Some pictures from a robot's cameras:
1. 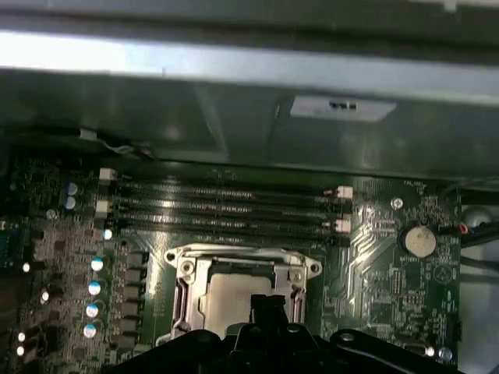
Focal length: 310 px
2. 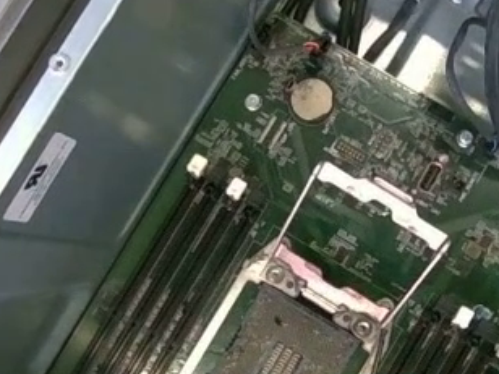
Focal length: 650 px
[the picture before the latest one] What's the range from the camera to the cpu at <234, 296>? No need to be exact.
approximately 19 cm

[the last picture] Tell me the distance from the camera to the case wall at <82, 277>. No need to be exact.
approximately 28 cm

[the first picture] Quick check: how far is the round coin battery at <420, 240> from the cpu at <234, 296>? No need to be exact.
approximately 12 cm

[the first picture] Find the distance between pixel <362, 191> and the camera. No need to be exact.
approximately 20 cm

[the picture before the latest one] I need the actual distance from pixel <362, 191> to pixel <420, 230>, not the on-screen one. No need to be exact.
approximately 4 cm

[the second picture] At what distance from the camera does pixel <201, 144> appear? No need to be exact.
approximately 31 cm

